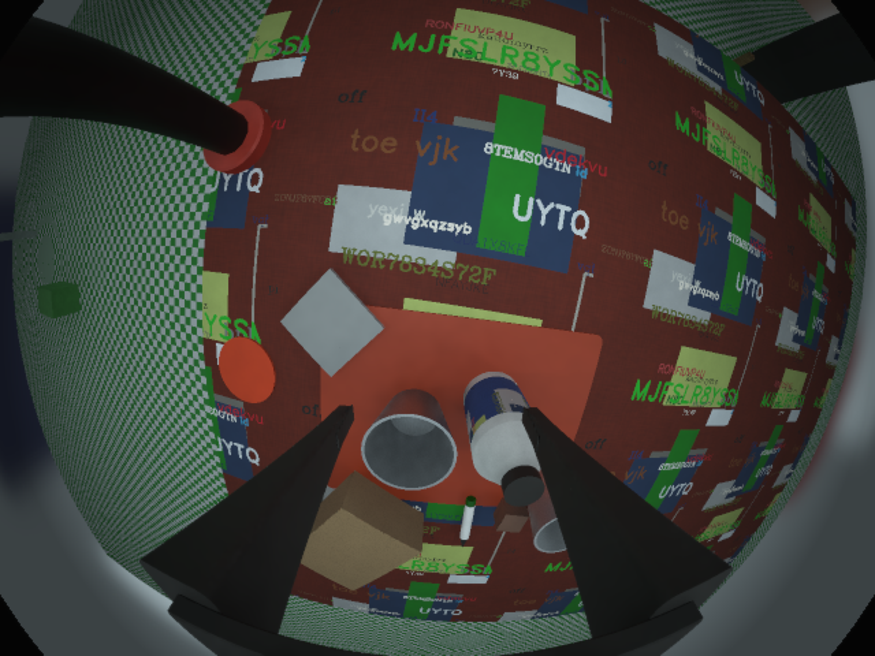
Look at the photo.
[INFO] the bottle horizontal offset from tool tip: 5 cm right
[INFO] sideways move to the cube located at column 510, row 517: 9 cm right
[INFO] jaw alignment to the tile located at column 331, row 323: 11 cm left, then 0 cm up
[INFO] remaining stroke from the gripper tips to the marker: 18 cm
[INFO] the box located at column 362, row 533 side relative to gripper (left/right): left
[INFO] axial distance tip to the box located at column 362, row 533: 12 cm
